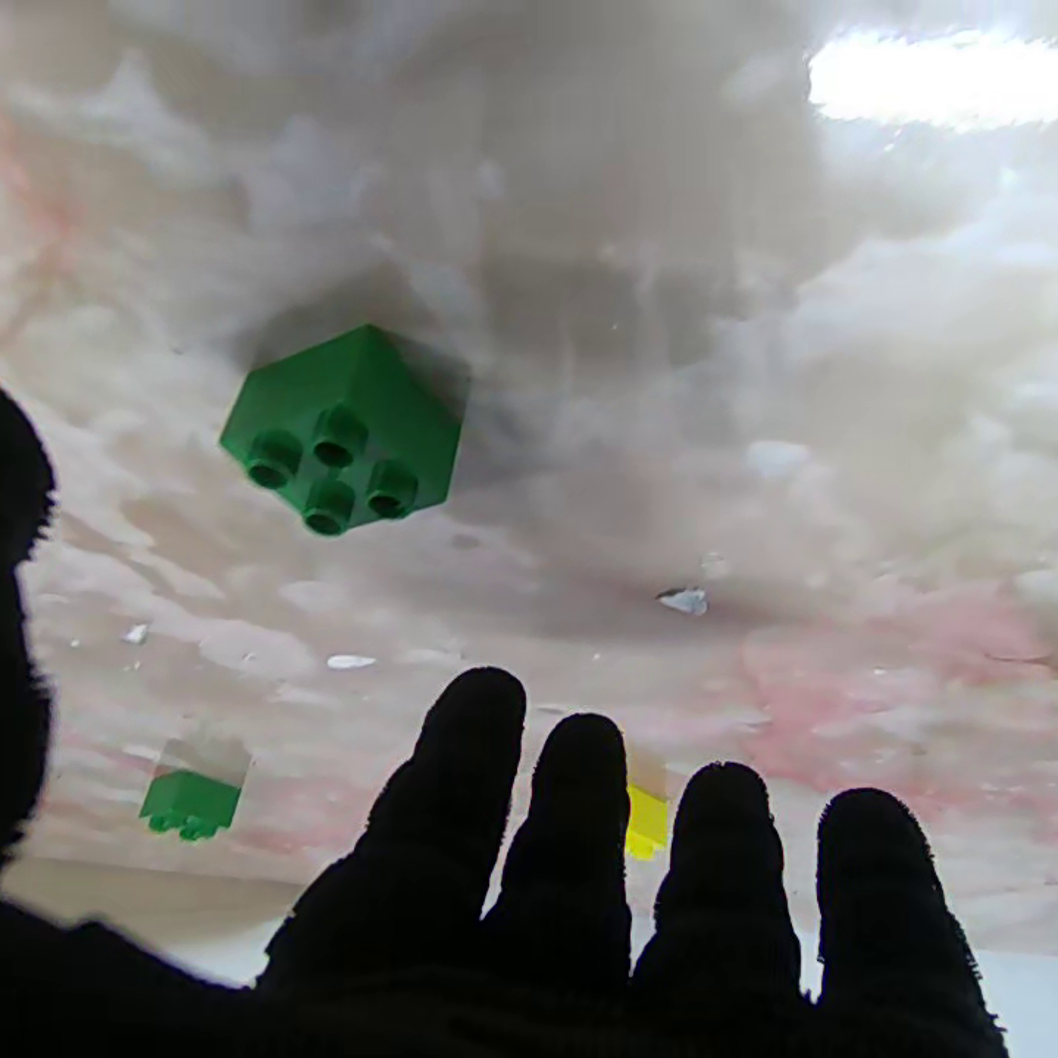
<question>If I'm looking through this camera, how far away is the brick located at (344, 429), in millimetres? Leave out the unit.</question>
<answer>140</answer>
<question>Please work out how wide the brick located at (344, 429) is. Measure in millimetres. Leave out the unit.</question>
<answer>41</answer>
